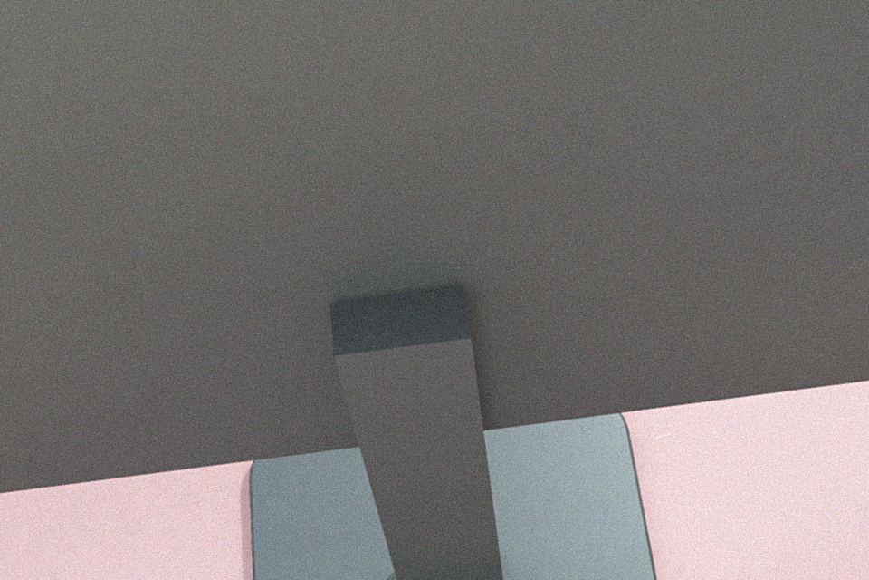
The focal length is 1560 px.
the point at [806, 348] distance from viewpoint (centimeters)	70.6
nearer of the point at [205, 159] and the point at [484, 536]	point at [205, 159]
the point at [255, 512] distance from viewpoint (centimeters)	88.4
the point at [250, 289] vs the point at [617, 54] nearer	point at [617, 54]
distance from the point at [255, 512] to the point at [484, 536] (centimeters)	16.4
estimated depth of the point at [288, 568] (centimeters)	86.4
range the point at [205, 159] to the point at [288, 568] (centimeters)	37.2
